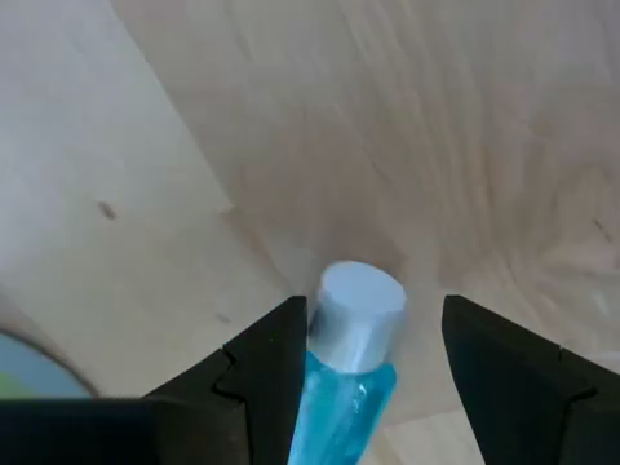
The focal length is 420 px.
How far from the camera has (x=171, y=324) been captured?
13.5cm

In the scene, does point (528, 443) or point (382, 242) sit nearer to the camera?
point (528, 443)

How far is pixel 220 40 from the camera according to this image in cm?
9.4

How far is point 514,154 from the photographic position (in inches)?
3.72

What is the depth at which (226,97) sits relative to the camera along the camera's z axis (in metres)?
0.10

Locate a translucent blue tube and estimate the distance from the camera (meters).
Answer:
(346, 370), 0.118 meters

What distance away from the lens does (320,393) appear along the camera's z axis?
0.12 meters

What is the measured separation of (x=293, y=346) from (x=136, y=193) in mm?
62

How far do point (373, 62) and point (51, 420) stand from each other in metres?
0.08

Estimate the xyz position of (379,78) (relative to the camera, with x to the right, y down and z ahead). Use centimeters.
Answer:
(1.5, -3.4, 9.2)

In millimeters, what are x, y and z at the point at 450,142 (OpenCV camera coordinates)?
(33, -21, 96)

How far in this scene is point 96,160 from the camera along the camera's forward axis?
0.11 metres

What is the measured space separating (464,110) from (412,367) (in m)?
0.08

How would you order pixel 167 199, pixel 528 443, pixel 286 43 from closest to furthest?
pixel 528 443
pixel 286 43
pixel 167 199

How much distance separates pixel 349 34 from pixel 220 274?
73 mm

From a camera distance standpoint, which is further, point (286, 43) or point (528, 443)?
point (286, 43)

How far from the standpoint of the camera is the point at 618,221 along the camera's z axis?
9.7 cm

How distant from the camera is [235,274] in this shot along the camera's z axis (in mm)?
122
